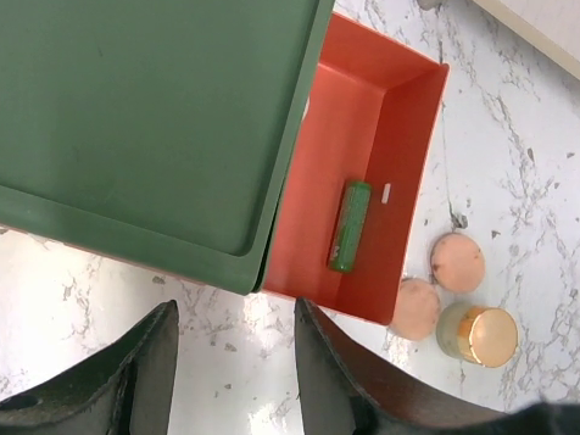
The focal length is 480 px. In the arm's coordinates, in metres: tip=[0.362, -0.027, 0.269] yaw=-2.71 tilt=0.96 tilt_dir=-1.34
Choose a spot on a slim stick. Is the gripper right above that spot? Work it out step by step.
Slim stick: pixel (351, 226)
Where the gripper would land: (155, 289)
Gap right in the image: about 0.136 m
Gap up in the image: about 0.047 m
Image right, in the arm's axes = (cos(yaw), sin(yaw)) = (cos(-2.71), sin(-2.71)) = (-0.908, -0.418)
Image up, in the arm's axes = (-sin(yaw), cos(yaw)) = (0.418, -0.908)
Move = gap right * image right + gap up * image up = 0.136 * (-0.908, -0.418) + 0.047 * (0.418, -0.908) = (-0.104, -0.100) m
Target = tip + move = (0.362, -0.027) + (-0.104, -0.100) = (0.258, -0.127) m
Distance to move = sqrt((-0.104)^2 + (-0.100)^2) = 0.144 m
Lined up (within 0.02 m)? 0.144 >= 0.02, so no
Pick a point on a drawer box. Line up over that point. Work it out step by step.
Drawer box: pixel (340, 138)
Where the gripper would land: (155, 289)
Gap right in the image: about 0.135 m
Gap up in the image: about 0.116 m
Image right, in the arm's axes = (cos(yaw), sin(yaw)) = (cos(-2.71), sin(-2.71)) = (-0.908, -0.418)
Image up, in the arm's axes = (-sin(yaw), cos(yaw)) = (0.418, -0.908)
Move = gap right * image right + gap up * image up = 0.135 * (-0.908, -0.418) + 0.116 * (0.418, -0.908) = (-0.074, -0.162) m
Target = tip + move = (0.362, -0.027) + (-0.074, -0.162) = (0.288, -0.189) m
Distance to move = sqrt((-0.074)^2 + (-0.162)^2) = 0.178 m
Already lined up (within 0.02 m)? 0.178 >= 0.02, so no
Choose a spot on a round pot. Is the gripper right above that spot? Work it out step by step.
Round pot: pixel (485, 334)
Where the gripper would land: (155, 289)
Gap right in the image: about 0.297 m
Gap up in the image: about -0.046 m
Image right, in the arm's axes = (cos(yaw), sin(yaw)) = (cos(-2.71), sin(-2.71)) = (-0.908, -0.418)
Image up, in the arm's axes = (-sin(yaw), cos(yaw)) = (0.418, -0.908)
Move = gap right * image right + gap up * image up = 0.297 * (-0.908, -0.418) + (-0.046) * (0.418, -0.908) = (-0.289, -0.082) m
Target = tip + move = (0.362, -0.027) + (-0.289, -0.082) = (0.073, -0.109) m
Distance to move = sqrt((-0.289)^2 + (-0.082)^2) = 0.300 m
Lined up (within 0.02 m)? 0.300 >= 0.02, so no
